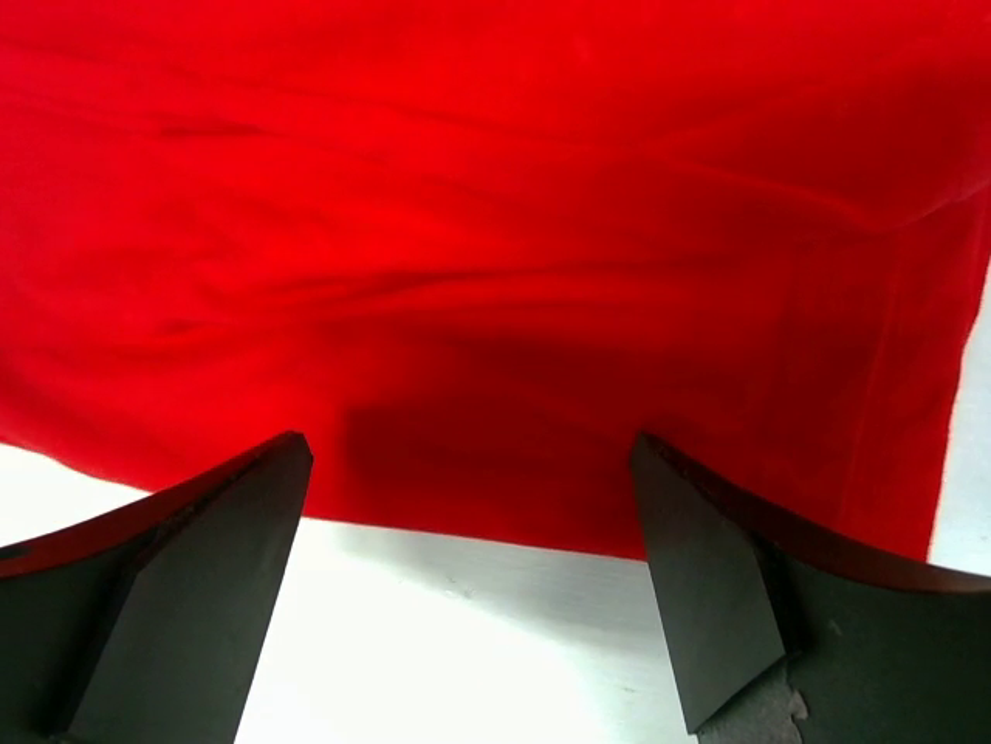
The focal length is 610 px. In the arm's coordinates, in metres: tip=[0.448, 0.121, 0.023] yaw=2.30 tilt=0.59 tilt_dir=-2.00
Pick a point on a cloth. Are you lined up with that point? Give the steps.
Cloth: pixel (496, 233)
Spot straight below the gripper: (482, 430)
Offset right in the picture ≈ 0.004 m
Offset up in the picture ≈ 0.050 m
Picture right, in the arm's axes = (cos(yaw), sin(yaw)) = (cos(2.30), sin(2.30)) = (-0.666, 0.746)
Picture up, in the arm's axes = (-sin(yaw), cos(yaw)) = (-0.746, -0.666)
Move = offset right × picture right + offset up × picture up = 0.004 × (-0.666, 0.746) + 0.050 × (-0.746, -0.666) = (-0.040, -0.030) m
Goal = tip + move = (0.448, 0.121) + (-0.040, -0.030) = (0.408, 0.091) m
Length of the move = √((-0.040)² + (-0.030)²) = 0.050 m
Lined up (within 0.02 m)? 0.050 ≥ 0.02, so no
